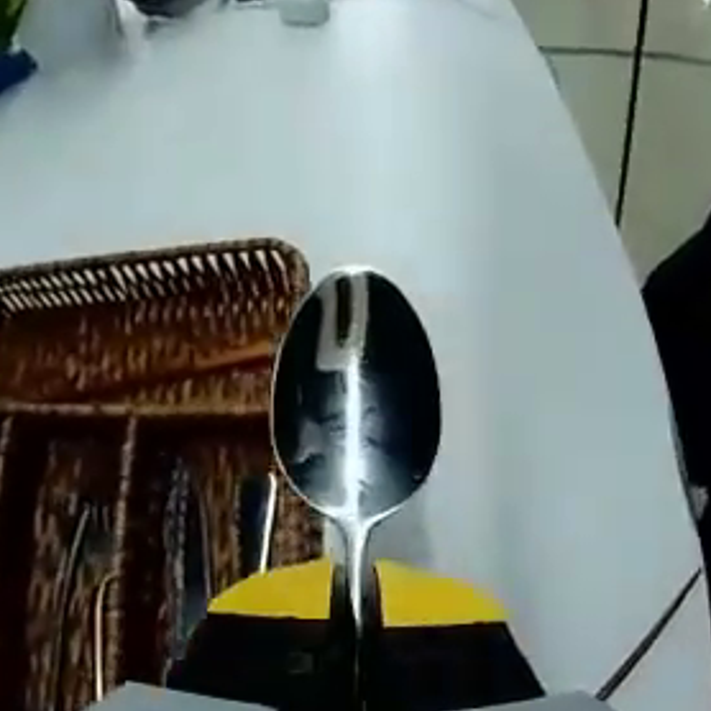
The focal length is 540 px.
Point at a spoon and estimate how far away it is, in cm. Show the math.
Pixel: (356, 372)
Opposite edges: (274, 448), (436, 448)
Size in pixels = 436 - 274 = 162 px
True size: about 3.8 cm
Distance from the camera = focal length * true size / size in pixels = 540 * 3.8 / 162 = 12.7 cm
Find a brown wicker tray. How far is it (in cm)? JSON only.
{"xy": [26, 494], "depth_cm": 25.1}
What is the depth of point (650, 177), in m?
1.346
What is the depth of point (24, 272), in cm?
30.3
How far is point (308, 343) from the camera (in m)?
0.131
